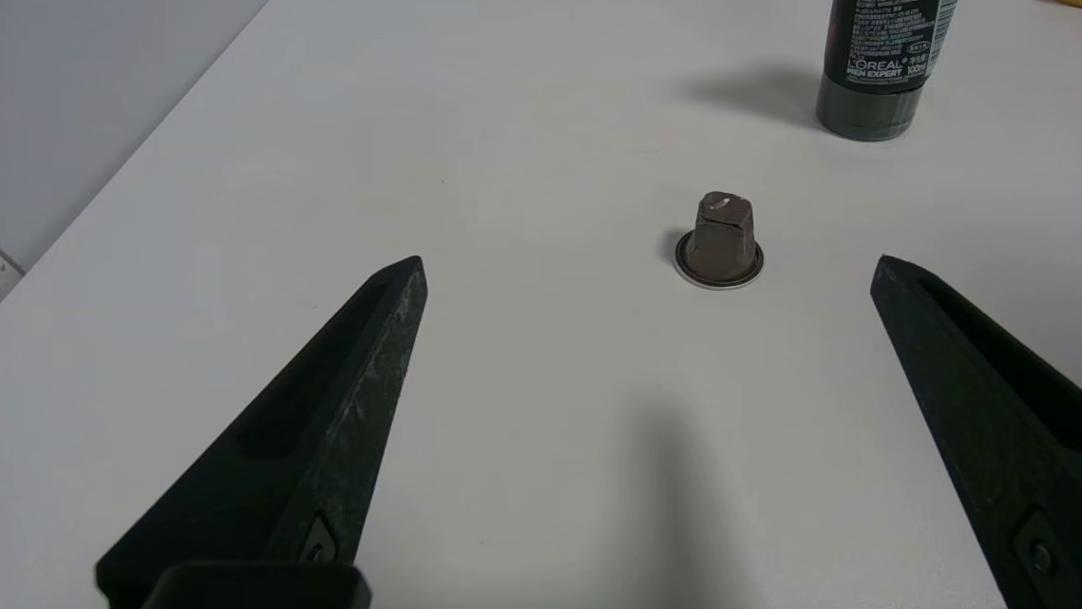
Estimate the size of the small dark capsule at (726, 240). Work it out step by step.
True span ≈ 4.4 cm
Endpoints: (704, 285), (747, 199)
Span in the image = √((747 - 704)² + (285 - 199)²) = 96 px
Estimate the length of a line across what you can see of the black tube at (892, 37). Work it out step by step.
True span ≈ 5.6 cm
Endpoints: (830, 27), (940, 45)
Span in the image = √((940 - 830)² + (45 - 27)²) = 111 px
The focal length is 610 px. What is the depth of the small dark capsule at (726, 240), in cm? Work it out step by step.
Distance = focal length × true span / span in the image = 610 × 4.4 / 96 = 28.0 cm
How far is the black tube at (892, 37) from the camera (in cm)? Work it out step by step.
Distance = focal length × true span / span in the image = 610 × 5.6 / 111 = 30.8 cm
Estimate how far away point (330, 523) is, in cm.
9.2
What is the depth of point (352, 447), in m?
0.099
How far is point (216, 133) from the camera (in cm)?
41.0
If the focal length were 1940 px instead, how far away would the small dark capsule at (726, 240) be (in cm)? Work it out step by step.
Distance = focal length × true span / span in the image = 1940 × 4.4 / 96 = 88.9 cm
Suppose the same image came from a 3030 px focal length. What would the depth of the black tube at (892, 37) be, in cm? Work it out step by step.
Distance = focal length × true span / span in the image = 3030 × 5.6 / 111 = 152.9 cm
